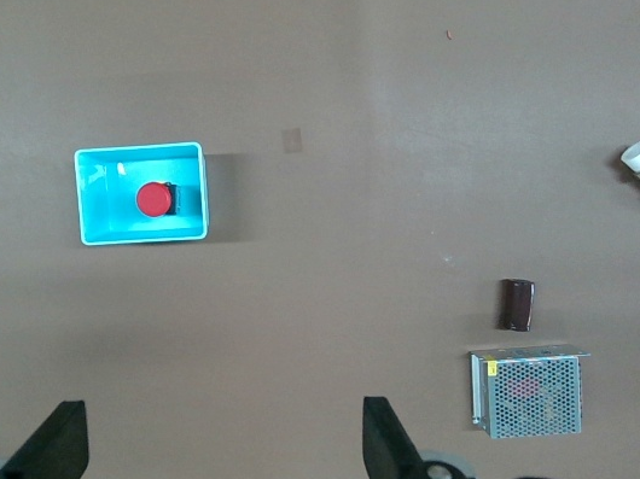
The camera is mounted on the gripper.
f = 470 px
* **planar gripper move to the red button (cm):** 10.3 left, then 6.7 up
